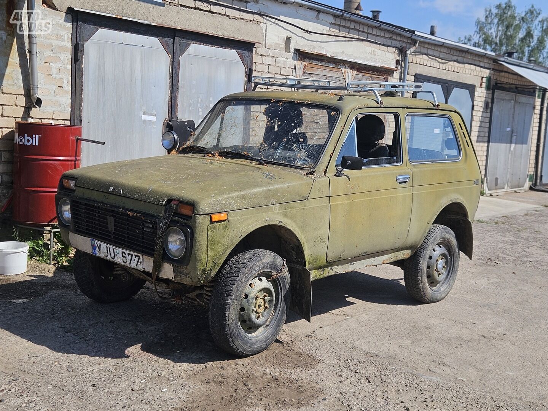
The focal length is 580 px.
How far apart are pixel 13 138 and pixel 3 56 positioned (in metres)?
0.90

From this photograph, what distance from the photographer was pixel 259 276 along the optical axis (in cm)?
423

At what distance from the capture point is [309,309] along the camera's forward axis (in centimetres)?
445

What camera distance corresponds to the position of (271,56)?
947cm

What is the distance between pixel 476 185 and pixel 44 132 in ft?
15.1

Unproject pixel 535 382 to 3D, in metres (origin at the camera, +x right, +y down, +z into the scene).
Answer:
(1.89, 1.28, 4.23)

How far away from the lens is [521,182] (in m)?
17.0

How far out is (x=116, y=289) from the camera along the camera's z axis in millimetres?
5074

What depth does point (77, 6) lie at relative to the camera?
267 inches

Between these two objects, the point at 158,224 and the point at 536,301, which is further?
the point at 536,301

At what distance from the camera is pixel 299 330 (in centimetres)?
488

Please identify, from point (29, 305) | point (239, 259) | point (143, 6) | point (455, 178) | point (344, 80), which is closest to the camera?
point (239, 259)

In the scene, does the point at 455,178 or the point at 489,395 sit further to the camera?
the point at 455,178

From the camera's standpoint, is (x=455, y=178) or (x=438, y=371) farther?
(x=455, y=178)

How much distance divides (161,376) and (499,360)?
2610 millimetres

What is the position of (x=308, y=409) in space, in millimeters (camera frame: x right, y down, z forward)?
(210, 1242, 3553)

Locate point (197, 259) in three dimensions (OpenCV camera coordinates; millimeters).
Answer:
(-489, 345, 3732)

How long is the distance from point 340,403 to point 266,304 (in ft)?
3.08

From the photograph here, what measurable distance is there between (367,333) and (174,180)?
2.12m

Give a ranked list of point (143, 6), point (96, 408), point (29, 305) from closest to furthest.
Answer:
point (96, 408) → point (29, 305) → point (143, 6)

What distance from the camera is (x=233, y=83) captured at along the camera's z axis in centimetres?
893

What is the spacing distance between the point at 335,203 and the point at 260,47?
5.29 m

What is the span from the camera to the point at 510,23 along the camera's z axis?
47438 mm
